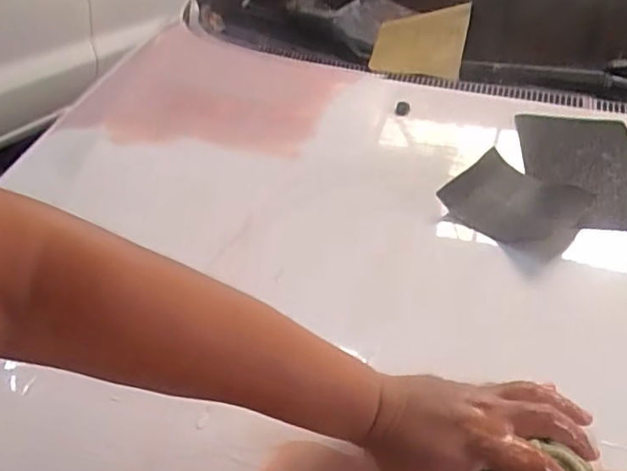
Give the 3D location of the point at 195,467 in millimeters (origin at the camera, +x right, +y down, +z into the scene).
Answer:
(-92, 181, 482)

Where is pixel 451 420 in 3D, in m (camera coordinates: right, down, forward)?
(0.096, 0.128, 0.414)

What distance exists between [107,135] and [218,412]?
0.47 meters

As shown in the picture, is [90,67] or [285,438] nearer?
[285,438]

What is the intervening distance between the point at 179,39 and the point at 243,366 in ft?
2.86

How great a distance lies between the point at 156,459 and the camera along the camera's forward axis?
0.50 meters

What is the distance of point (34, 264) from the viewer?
0.31 metres

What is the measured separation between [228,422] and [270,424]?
1.41 inches

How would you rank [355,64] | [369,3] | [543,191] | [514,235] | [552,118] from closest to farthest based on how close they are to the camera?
[514,235]
[543,191]
[552,118]
[355,64]
[369,3]

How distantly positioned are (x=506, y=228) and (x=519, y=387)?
0.23 meters

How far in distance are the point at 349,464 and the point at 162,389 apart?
0.540 ft

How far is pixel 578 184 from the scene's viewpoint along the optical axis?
2.220ft

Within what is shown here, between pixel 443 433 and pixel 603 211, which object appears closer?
pixel 443 433

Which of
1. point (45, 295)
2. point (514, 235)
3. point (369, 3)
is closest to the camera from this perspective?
point (45, 295)

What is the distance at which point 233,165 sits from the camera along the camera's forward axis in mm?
761

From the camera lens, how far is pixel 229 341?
38.0 cm

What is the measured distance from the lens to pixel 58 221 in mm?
327

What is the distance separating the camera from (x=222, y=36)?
42.86 inches

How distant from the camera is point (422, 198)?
2.170 ft

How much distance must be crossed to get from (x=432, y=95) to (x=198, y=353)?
0.63 metres

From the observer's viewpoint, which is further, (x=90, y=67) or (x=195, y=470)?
(x=90, y=67)

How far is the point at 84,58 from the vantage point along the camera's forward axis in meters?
2.32

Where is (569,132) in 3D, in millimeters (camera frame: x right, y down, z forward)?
(331, -133, 763)
